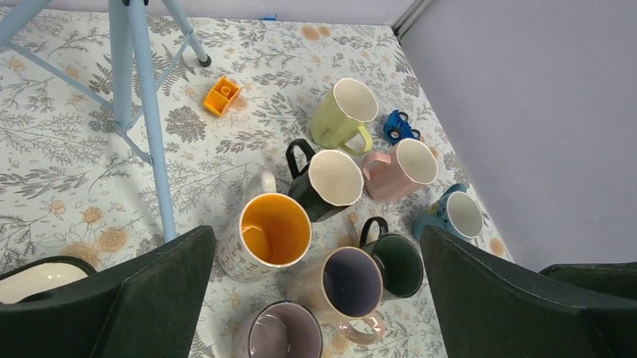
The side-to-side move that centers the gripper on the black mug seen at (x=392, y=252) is 10.4 centimeters right.
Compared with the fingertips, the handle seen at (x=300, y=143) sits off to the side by 3.2 centimeters left.
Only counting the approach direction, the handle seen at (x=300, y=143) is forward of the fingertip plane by 27.3 centimeters.
